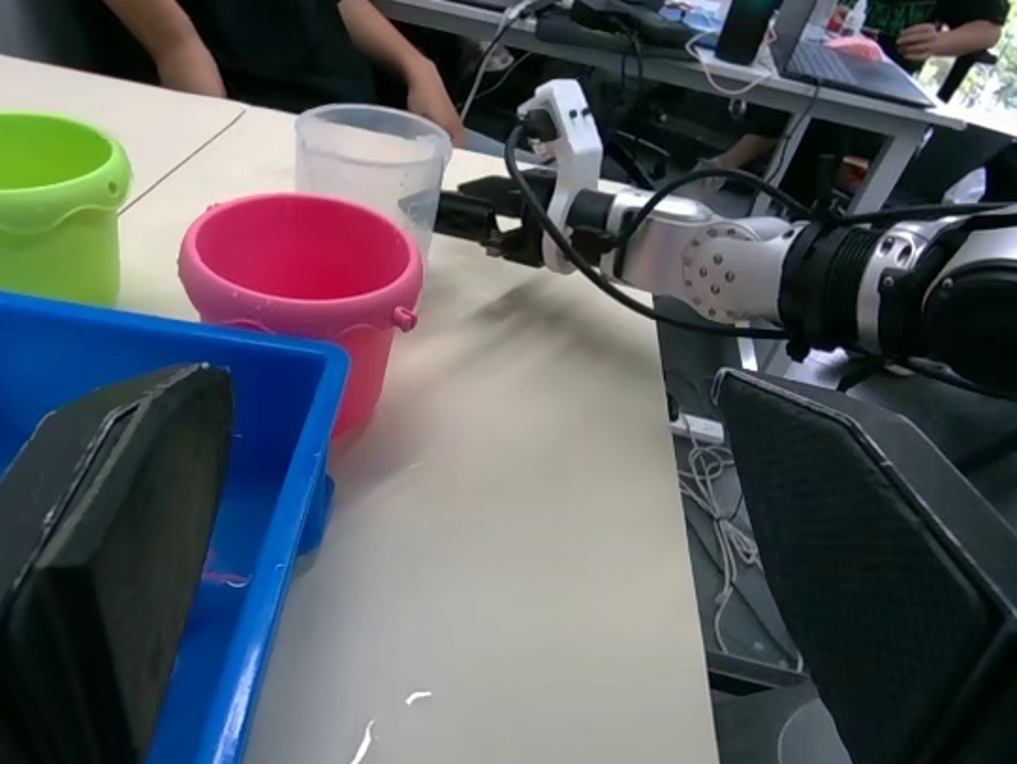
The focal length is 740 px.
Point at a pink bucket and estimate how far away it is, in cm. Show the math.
Position in the image: (282, 264)
Edge pixels: (221, 205), (390, 350)
Span in the image = sqrt((390 - 221)^2 + (350 - 205)^2) = 223 px
True span: about 11.1 cm
Depth = focal length * true span / span in the image = 740 * 11.1 / 223 = 36.8 cm
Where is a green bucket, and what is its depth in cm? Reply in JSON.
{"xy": [12, 198], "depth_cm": 33.6}
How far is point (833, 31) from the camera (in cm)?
145.7
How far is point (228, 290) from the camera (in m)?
0.30
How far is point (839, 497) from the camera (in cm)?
7.3
